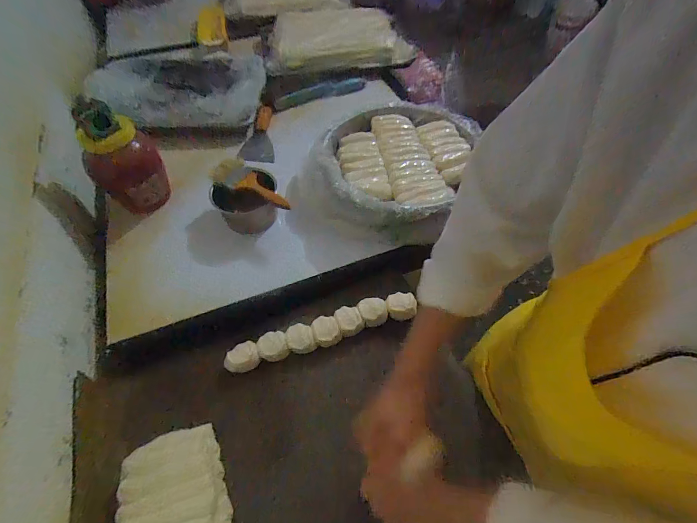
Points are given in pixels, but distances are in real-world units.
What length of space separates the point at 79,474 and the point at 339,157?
696 mm

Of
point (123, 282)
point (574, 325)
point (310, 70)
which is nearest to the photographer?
point (574, 325)

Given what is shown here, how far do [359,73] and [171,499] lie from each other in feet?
3.730

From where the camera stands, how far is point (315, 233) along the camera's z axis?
30.48 inches

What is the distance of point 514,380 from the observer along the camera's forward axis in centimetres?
48.7

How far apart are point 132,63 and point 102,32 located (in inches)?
28.09

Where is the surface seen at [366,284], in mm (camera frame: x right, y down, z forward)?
(35, 43, 664)

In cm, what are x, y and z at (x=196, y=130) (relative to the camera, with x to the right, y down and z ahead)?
(-37.7, -32.6, 85.8)

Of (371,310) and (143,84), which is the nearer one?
(371,310)

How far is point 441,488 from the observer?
0.548 m

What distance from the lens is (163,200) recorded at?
752 millimetres

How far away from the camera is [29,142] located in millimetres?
708

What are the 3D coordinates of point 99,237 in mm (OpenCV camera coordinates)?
(-512, -51, 713)

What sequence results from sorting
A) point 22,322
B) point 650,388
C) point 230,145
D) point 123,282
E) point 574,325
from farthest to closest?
1. point 230,145
2. point 123,282
3. point 22,322
4. point 574,325
5. point 650,388

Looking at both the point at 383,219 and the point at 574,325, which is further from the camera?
the point at 383,219

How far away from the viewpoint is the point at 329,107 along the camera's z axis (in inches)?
42.80

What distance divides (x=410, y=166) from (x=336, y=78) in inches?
19.62

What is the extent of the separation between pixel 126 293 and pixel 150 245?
110mm

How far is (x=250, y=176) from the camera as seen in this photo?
2.286ft

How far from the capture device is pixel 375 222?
0.668m

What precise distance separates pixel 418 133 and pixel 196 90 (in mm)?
768

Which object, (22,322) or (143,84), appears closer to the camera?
(22,322)

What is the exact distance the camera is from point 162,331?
0.610 meters
